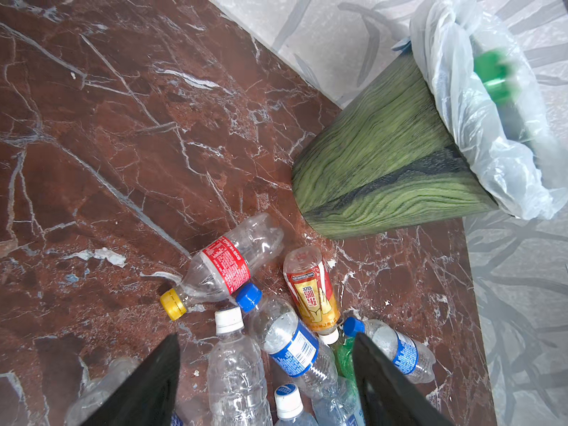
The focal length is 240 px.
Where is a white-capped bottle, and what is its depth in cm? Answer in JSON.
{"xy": [237, 383], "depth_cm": 23.8}
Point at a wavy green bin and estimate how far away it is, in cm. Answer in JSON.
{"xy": [381, 172], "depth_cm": 29.6}
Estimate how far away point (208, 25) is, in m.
0.44
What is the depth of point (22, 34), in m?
0.28
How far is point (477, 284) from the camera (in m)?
0.73
